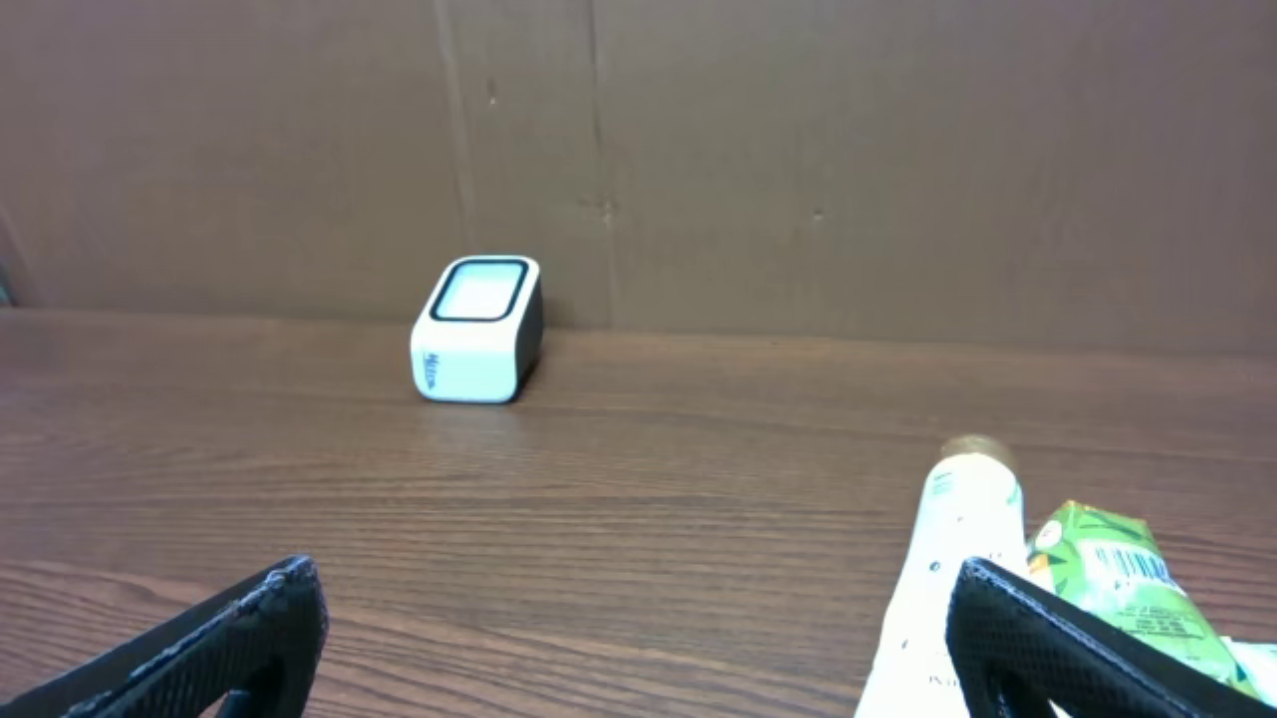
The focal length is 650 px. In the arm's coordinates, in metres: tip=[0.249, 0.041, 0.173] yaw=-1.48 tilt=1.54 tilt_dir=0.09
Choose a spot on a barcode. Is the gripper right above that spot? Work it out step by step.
Barcode: pixel (1128, 561)
Where the gripper would land: below the image
Error right in the image: about 0.201 m
Error up in the image: about 0.134 m
Image right, in the arm's axes = (cos(yaw), sin(yaw)) = (cos(-1.48), sin(-1.48)) = (0.091, -0.996)
Image up, in the arm's axes = (-sin(yaw), cos(yaw)) = (0.996, 0.091)
Move = error right * image right + error up * image up = 0.201 * (0.091, -0.996) + 0.134 * (0.996, 0.091) = (0.152, -0.188) m
Target = tip + move = (0.249, 0.041) + (0.152, -0.188) = (0.401, -0.147) m
Distance to move = sqrt(0.152^2 + (-0.188)^2) = 0.242 m
Lined up (within 0.02 m)? 0.242 >= 0.02, so no
